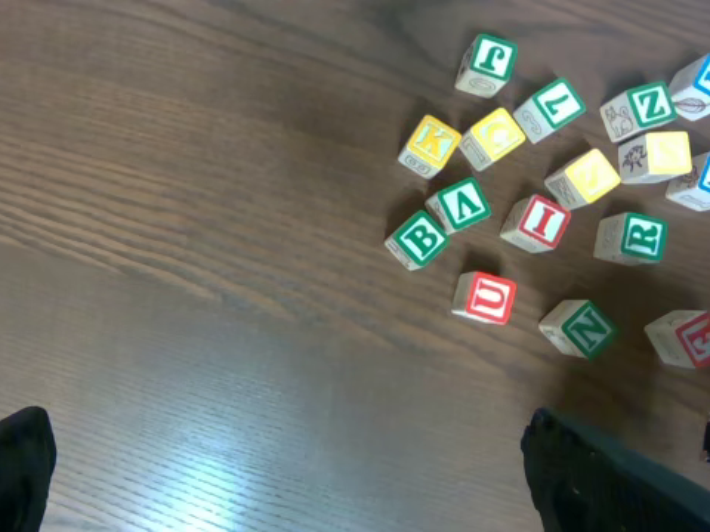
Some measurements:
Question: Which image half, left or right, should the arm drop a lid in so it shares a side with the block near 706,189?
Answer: right

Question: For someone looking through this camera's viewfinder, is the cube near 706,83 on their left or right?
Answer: right

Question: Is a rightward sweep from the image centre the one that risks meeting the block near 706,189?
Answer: yes

